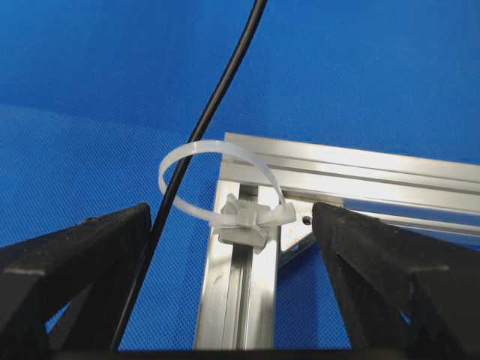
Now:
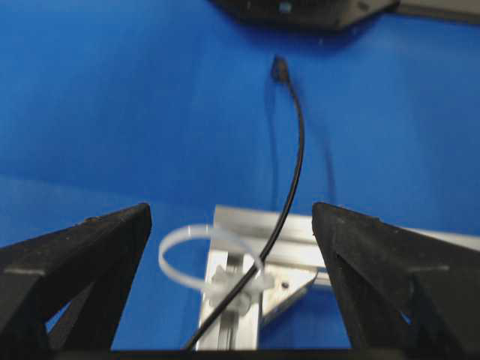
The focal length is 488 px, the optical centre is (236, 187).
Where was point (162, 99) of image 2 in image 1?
[165, 16]
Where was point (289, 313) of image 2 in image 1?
[309, 253]
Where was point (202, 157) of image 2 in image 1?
[211, 81]
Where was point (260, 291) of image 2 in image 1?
[278, 225]
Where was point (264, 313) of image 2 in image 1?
[282, 251]
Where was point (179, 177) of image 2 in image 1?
[184, 102]
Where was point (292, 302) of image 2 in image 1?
[314, 241]
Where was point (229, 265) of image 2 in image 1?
[241, 196]
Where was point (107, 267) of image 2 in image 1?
on the gripper
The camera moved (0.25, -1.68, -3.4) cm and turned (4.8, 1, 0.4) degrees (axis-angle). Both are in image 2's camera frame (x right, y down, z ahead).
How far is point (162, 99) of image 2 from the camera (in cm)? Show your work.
In image 1: (165, 16)
Lens distortion: small
Without the rotation = (165, 16) rotated by (-4.8, -1, -0.4) degrees = (157, 61)
Disparity in y = 61 − 99 = -38 px
Pixels from centre = 61 − 187 = -126 px
Depth = (focal length × move down − pixels from centre × move ahead) / disparity = (488 × (-1.68) − (-126) × (-3.4)) / (-38) = (-819.84 − 428.4) / (-38) = -1248.24 / (-38) = 32.8 cm
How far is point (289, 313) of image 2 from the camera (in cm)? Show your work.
In image 1: (309, 253)
Lens distortion: small
Without the rotation = (309, 253) rotated by (-4.8, -1, -0.4) degrees = (302, 294)
Disparity in y = 294 − 313 = -19 px
Pixels from centre = 294 − 187 = 107 px
Depth = (focal length × move down − pixels from centre × move ahead) / disparity = (488 × (-1.68) − 107 × (-3.4)) / (-19) = (-819.84 − (-363.8)) / (-19) = -456.04 / (-19) = 24.0 cm
